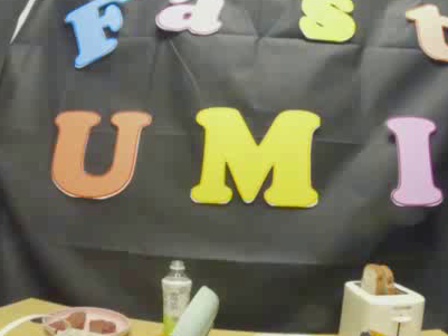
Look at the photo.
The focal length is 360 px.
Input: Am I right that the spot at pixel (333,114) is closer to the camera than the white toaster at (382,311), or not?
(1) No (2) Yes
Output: (1) No
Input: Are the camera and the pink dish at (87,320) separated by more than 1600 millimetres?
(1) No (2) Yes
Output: (1) No
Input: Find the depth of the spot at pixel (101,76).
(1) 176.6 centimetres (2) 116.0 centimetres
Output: (2) 116.0 centimetres
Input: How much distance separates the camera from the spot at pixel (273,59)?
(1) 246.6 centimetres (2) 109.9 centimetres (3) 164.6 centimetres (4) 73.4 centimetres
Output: (2) 109.9 centimetres
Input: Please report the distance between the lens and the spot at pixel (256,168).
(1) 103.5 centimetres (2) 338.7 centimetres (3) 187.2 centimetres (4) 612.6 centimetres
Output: (1) 103.5 centimetres
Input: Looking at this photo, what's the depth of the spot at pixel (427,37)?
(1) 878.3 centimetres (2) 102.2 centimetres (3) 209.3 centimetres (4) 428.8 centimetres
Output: (2) 102.2 centimetres
